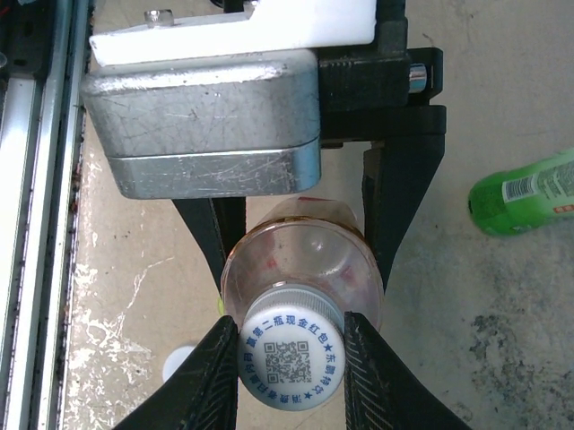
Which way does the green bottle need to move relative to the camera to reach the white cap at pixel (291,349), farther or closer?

Closer

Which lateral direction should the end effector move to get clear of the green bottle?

Left

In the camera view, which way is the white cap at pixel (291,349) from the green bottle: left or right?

Left

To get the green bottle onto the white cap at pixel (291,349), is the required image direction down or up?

Down

